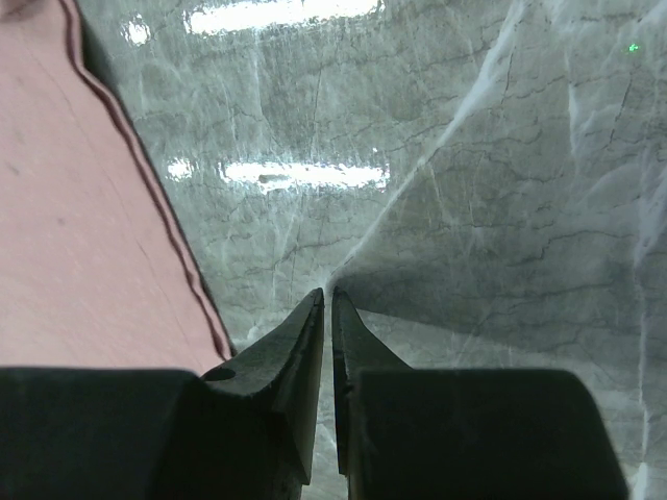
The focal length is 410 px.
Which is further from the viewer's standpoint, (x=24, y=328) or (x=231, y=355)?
(x=24, y=328)

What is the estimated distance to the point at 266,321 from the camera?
17.8 centimetres

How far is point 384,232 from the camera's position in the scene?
0.131m

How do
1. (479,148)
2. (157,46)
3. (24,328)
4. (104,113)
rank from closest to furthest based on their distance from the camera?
(479,148) → (157,46) → (104,113) → (24,328)

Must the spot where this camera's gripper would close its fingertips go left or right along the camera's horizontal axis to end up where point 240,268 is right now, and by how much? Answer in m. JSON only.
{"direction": "left", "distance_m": 0.036}

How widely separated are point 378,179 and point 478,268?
4.1 cm

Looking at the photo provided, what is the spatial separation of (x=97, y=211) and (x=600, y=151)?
0.195m

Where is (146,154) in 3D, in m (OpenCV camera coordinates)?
(-0.074, -0.036, 0.155)

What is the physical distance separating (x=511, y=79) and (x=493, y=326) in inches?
2.97

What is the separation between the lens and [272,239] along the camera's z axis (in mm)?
152

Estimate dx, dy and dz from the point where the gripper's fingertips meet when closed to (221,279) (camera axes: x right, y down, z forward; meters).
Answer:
(-0.046, -0.005, 0.026)

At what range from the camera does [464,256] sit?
0.409 feet

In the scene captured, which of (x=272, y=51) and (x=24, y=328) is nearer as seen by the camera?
(x=272, y=51)

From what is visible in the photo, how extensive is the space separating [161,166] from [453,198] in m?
0.109

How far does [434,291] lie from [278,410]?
0.243 feet

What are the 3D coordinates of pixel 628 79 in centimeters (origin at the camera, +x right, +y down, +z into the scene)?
(6.2, -3.6, 8.7)

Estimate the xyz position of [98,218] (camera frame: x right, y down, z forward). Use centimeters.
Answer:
(-11.2, -1.4, 18.8)

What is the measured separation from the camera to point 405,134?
113 millimetres

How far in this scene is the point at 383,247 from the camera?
135mm

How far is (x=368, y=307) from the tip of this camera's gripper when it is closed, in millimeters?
16

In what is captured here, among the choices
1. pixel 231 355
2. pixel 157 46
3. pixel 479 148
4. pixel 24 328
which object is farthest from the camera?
pixel 24 328

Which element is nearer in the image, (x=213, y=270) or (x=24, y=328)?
(x=213, y=270)

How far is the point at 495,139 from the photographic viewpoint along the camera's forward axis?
10.4 centimetres

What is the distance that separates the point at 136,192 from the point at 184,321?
69 mm

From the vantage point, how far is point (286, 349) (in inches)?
3.69

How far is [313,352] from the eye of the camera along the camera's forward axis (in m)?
0.120

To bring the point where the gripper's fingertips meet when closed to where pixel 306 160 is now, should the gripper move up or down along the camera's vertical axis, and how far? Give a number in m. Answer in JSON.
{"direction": "up", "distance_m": 0.046}
